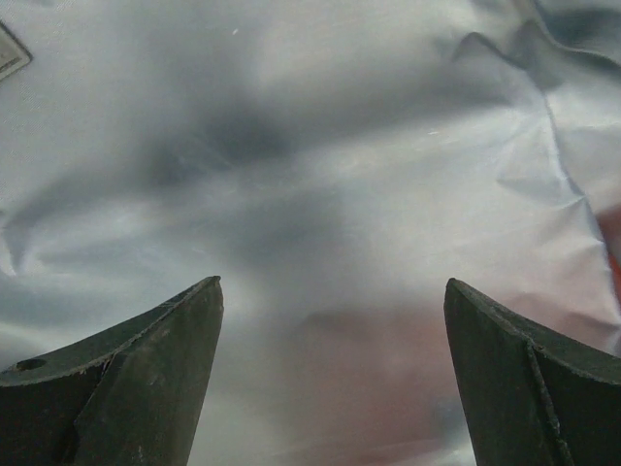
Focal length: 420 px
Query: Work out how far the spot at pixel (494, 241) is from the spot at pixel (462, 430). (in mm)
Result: Looks like 122 mm.
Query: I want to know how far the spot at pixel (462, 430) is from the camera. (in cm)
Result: That's 24.9 cm.
